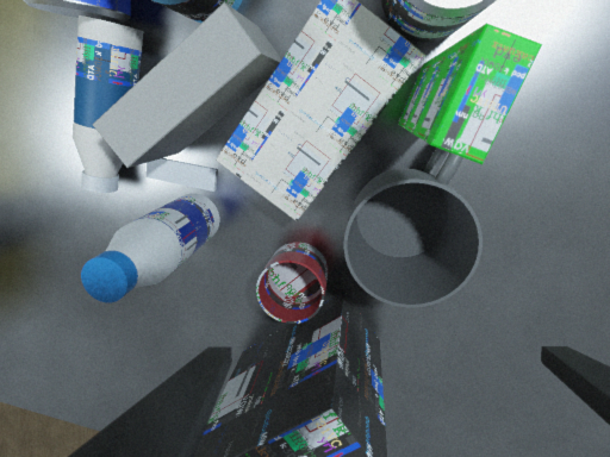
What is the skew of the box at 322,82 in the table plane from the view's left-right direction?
53 deg
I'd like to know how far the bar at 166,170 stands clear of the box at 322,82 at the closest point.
2.0 cm
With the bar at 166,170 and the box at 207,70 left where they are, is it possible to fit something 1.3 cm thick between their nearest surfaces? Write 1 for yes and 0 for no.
0
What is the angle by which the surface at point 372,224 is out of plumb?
90 deg
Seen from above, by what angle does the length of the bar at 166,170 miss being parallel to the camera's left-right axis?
10 deg
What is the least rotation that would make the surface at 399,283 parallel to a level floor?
88 deg
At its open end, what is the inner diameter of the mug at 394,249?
8.8 cm
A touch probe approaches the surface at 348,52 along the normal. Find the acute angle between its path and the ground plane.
90 deg
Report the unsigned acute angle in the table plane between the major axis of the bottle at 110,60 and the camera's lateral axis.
78 deg
